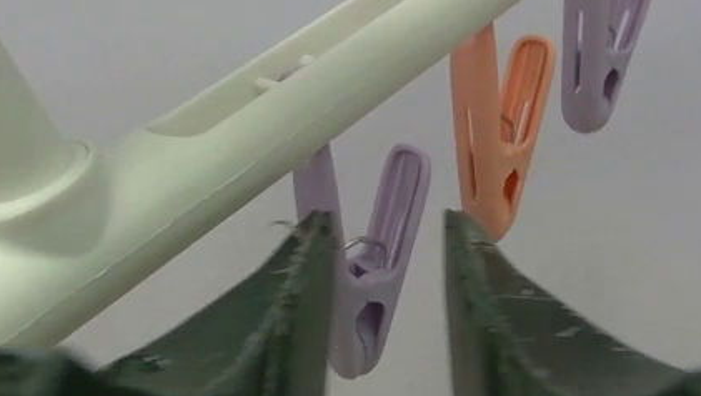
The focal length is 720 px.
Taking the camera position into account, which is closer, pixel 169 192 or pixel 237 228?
pixel 169 192

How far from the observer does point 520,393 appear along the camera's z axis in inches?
2.42

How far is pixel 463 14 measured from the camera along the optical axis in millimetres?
153

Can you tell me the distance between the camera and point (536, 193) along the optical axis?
19.17 inches

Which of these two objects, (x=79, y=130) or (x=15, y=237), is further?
(x=79, y=130)

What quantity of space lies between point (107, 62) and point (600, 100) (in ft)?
1.105

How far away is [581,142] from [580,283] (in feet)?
0.360

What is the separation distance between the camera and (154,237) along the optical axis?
4.96 inches

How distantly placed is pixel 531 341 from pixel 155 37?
413 mm

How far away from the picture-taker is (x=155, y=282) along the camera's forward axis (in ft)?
1.741

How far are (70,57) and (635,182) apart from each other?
0.379 metres

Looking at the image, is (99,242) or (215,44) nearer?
(99,242)

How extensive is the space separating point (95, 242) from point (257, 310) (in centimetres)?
4.1

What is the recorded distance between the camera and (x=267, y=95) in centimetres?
13.8

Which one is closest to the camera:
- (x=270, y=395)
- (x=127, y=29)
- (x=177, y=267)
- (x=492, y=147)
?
(x=270, y=395)

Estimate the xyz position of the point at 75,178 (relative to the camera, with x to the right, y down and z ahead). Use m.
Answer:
(-0.044, -0.003, 0.119)

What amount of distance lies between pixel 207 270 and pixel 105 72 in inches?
6.10

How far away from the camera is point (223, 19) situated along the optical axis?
446mm

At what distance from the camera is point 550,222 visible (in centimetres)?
49.7

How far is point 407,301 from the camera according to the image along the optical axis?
0.532 metres

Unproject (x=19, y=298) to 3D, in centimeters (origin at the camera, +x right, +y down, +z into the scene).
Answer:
(-5.2, 1.5, 11.7)

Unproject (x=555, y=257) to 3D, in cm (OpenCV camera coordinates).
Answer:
(14.5, 4.1, 50.8)

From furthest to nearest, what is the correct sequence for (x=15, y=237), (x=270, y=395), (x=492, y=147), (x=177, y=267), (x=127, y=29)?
1. (x=177, y=267)
2. (x=127, y=29)
3. (x=492, y=147)
4. (x=15, y=237)
5. (x=270, y=395)
